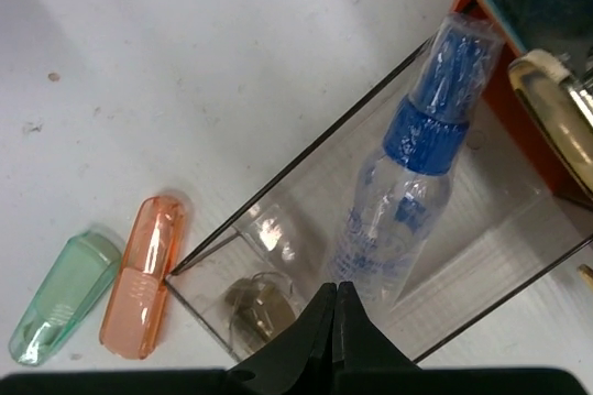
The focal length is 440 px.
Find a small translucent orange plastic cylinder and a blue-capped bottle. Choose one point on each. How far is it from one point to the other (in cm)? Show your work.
Small translucent orange plastic cylinder: pixel (133, 320), depth ≈ 21.1 cm
Blue-capped bottle: pixel (404, 178), depth ≈ 13.1 cm
Difference in the image plane ≈ 13.6 cm
Depth difference = 21.1 - 13.1 = 8.0 cm
Distance = √(difference in the image plane² + depth difference²) = √(13.6² + 8.0²) = 15.8 cm
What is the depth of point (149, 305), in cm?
20.9
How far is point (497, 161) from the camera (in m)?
0.191
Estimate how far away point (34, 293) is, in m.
0.227
